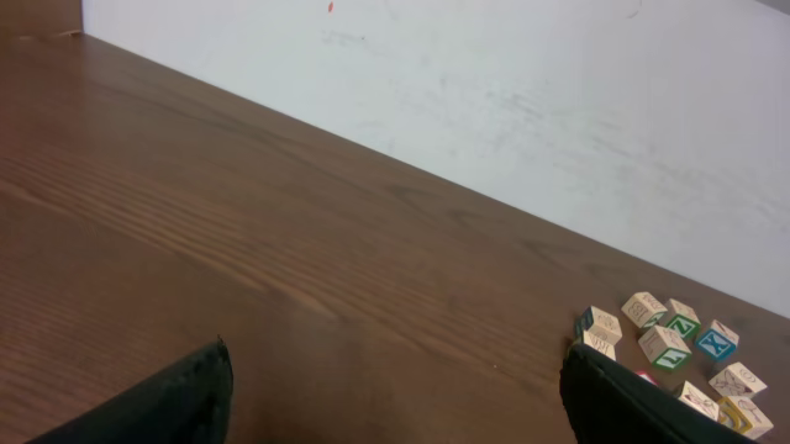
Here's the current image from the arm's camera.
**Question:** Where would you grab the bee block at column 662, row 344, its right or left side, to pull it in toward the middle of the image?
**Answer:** left

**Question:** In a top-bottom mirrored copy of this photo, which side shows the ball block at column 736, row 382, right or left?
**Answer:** right

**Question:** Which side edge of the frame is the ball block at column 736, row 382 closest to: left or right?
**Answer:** right

